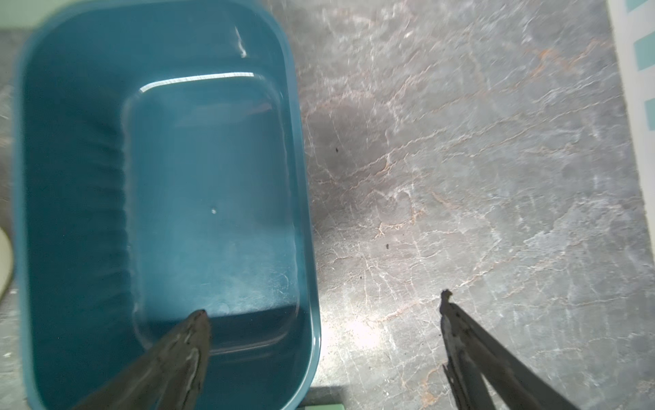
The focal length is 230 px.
Measured against the claw, the dark teal plastic tub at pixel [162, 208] lies left.
From where the picture was taken, the dark teal plastic tub is about 196 mm away.
